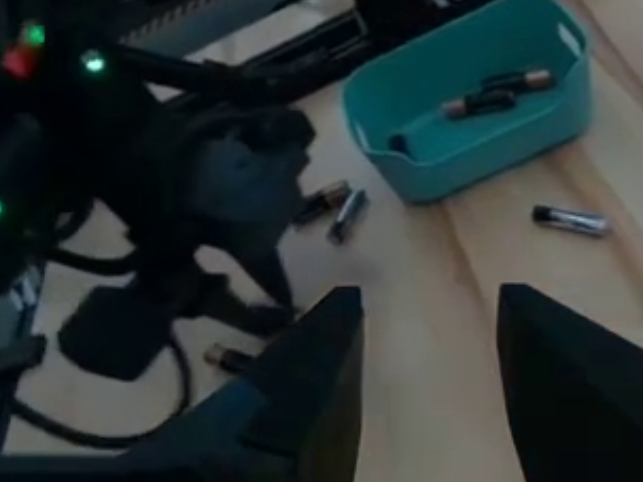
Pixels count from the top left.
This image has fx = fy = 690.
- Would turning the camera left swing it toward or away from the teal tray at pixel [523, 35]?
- Away from.
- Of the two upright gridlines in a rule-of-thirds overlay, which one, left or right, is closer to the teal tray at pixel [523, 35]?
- Right.
